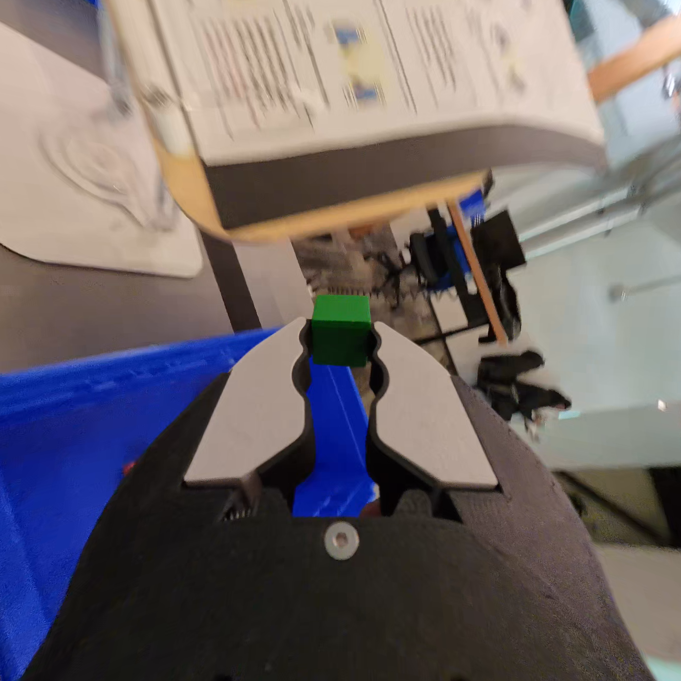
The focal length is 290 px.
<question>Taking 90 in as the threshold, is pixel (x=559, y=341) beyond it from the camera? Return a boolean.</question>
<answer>true</answer>
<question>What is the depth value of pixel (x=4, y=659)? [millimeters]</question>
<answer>137 mm</answer>
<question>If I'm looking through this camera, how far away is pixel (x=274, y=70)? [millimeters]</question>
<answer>184 mm</answer>
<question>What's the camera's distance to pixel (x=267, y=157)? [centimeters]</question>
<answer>17.8 cm</answer>
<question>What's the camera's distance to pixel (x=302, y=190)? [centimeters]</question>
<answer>18.0 cm</answer>
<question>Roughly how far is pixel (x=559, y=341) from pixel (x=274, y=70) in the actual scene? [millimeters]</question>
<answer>4530 mm</answer>
